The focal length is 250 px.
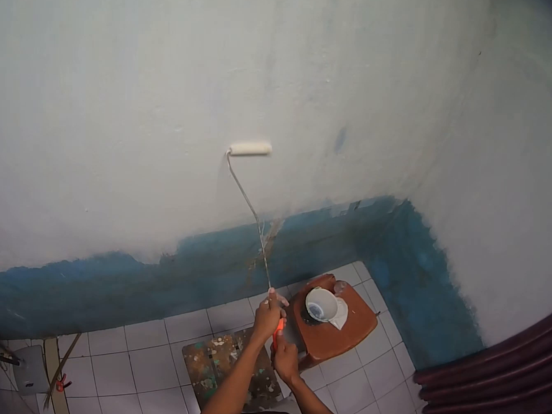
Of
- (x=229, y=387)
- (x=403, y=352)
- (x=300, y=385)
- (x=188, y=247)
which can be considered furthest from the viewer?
(x=403, y=352)

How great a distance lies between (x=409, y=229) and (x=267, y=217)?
103.0cm

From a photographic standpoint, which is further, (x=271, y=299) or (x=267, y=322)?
(x=271, y=299)

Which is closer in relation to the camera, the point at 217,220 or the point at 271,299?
the point at 271,299

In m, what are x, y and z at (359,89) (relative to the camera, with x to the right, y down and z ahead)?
(0.252, -0.337, 0.648)

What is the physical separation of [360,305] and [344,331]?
18.9 cm

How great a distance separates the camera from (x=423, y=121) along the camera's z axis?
837mm

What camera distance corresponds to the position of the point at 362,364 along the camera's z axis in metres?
1.449

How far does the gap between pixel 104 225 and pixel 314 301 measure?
3.587ft

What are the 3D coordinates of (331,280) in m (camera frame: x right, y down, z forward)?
(0.328, 0.418, 1.402)

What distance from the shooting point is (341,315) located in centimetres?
125.3

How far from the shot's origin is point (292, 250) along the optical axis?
4.271 feet

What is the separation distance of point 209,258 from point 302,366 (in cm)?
77.9

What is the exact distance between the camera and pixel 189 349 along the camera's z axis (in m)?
0.767

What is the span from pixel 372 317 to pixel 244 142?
1.185m

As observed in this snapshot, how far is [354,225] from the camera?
4.518ft

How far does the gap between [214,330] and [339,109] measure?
1.427m

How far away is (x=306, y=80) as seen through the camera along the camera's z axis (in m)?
0.566

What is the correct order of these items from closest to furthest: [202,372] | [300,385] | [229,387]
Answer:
[229,387], [300,385], [202,372]

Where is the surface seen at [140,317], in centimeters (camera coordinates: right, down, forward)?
(-78.7, 66.1, 124.4)

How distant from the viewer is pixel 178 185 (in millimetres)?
672

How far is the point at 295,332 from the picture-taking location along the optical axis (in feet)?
4.296

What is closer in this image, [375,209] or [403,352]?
[375,209]
